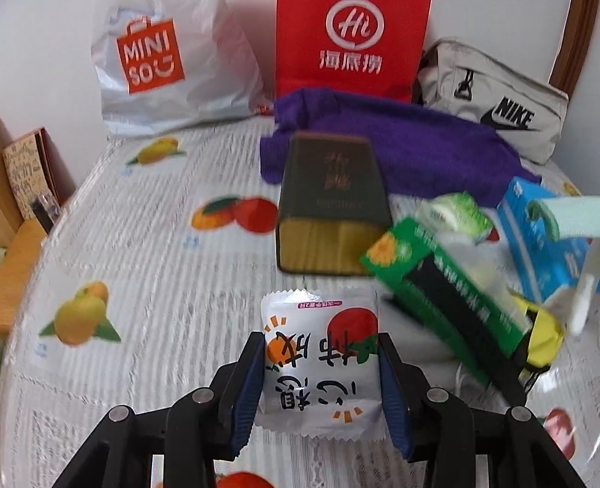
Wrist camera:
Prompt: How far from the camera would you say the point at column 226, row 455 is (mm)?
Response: About 60 millimetres

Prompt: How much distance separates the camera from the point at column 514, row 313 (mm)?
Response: About 163 millimetres

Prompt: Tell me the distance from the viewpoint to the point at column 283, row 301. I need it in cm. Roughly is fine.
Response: About 12 centimetres

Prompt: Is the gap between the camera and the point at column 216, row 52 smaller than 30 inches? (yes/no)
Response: Yes

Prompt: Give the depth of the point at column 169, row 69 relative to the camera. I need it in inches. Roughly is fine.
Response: About 11 inches

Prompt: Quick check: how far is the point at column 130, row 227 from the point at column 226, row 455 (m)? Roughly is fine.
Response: About 0.25 metres

